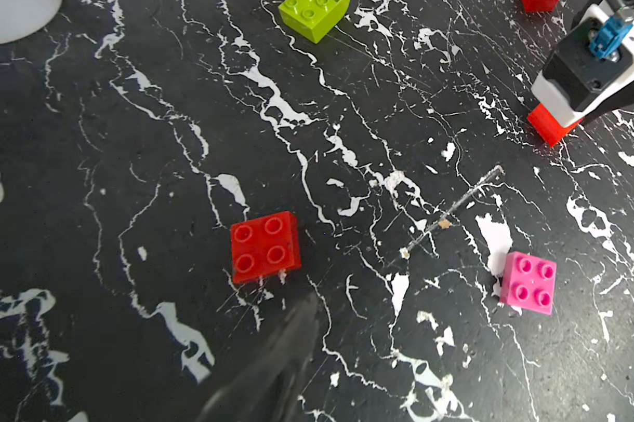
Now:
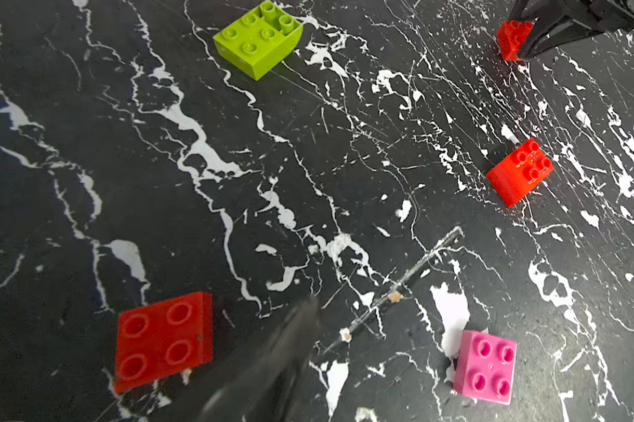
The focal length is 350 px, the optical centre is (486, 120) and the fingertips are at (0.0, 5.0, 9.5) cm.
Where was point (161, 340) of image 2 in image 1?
[263, 245]
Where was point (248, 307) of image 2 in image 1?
[324, 228]
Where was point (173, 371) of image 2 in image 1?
[273, 269]
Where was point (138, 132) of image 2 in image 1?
[228, 90]
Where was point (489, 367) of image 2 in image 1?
[531, 282]
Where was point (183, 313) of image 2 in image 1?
[276, 226]
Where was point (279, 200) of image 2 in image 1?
[342, 143]
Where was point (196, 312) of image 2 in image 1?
[285, 226]
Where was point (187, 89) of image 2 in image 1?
[262, 53]
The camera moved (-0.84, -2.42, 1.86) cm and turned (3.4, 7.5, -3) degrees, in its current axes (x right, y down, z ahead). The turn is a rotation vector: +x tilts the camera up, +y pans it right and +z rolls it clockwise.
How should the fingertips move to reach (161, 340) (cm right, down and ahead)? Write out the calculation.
In image 1: (263, 245)
Lens distortion: small
With the camera's turn undone = (263, 245) rotated by (-3.4, -7.5, 3) degrees = (178, 269)
Parallax in y = 269 − 340 = -71 px
Pixels from centre = 269 − 120 = 149 px
Depth = (focal length × move down − pixels from centre × move ahead) ÷ parallax = (350 × (-2.42) − 149 × 1.86) ÷ (-71) = (-847 − 277.14) ÷ (-71) = -1124.14 ÷ (-71) = 15.8 cm
Right of the camera ≈ -14.7 cm
Down from the camera ≈ 9.4 cm
Offset = (right, down, depth) − fingertips = (-14.7, 9.4, 15.8) − (0.0, 5.0, 9.5) = (-14.7, 4.4, 6.3) cm
Between the fingers? no
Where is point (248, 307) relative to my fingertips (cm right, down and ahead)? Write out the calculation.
In image 1: (324, 228)
Lens distortion: small
With the camera's turn undone = (324, 228) rotated by (-3.4, -7.5, 3) degrees = (253, 250)
Parallax in y = 250 − 307 = -57 px
Pixels from centre = 250 − 120 = 130 px
Depth = (focal length × move down − pixels from centre × move ahead) ÷ parallax = (350 × (-2.42) − 130 × 1.86) ÷ (-57) = (-847 − 241.8) ÷ (-57) = -1088.8 ÷ (-57) = 19.1 cm
Right of the camera ≈ -13.0 cm
Down from the camera ≈ 9.6 cm
Offset = (right, down, depth) − fingertips = (-13.0, 9.6, 19.1) − (0.0, 5.0, 9.5) = (-13.0, 4.6, 9.6) cm
Between the fingers? no
